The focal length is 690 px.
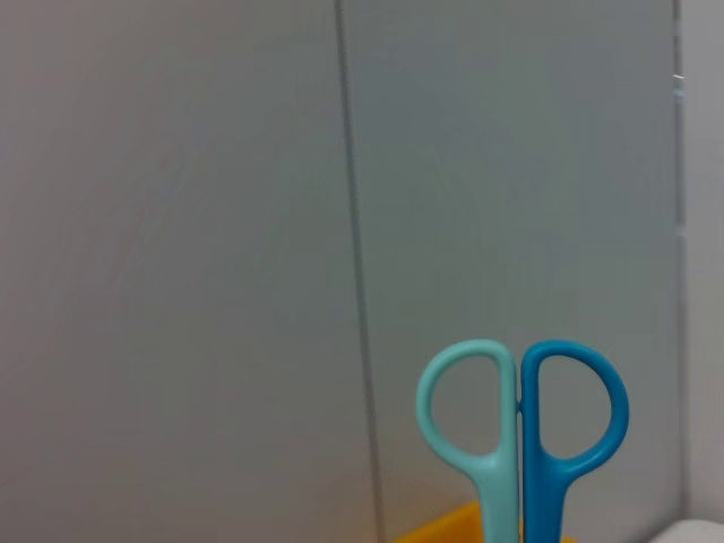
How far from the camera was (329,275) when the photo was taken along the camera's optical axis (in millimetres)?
400

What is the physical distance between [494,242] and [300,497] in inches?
8.87

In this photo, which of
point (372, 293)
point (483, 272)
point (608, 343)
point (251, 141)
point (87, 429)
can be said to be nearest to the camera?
point (87, 429)

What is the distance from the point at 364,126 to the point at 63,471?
24.5 cm

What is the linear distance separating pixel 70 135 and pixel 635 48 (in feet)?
1.65

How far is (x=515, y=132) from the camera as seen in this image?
1.664 ft

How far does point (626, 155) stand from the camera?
0.61m

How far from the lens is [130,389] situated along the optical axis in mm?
326

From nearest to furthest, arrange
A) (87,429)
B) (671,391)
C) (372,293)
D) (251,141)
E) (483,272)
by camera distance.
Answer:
(87,429) < (251,141) < (372,293) < (483,272) < (671,391)

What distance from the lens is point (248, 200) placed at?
1.189 feet

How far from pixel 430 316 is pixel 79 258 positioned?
0.23 meters

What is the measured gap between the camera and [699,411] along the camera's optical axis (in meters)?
0.68

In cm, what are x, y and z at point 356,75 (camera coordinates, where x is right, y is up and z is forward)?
(0.2, 11.8, 40.8)

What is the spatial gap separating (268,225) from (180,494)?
0.473ft

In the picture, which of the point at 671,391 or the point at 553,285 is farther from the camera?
the point at 671,391

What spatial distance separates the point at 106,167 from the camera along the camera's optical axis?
12.38 inches

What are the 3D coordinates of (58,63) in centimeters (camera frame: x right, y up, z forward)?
(-12.7, 9.1, 30.0)

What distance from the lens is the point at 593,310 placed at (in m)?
0.59

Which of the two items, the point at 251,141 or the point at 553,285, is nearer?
the point at 251,141

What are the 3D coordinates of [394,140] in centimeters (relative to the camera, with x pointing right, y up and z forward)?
(2.5, 8.3, 42.9)

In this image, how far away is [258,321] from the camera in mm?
369

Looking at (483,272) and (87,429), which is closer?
(87,429)

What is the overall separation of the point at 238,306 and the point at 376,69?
16.8cm
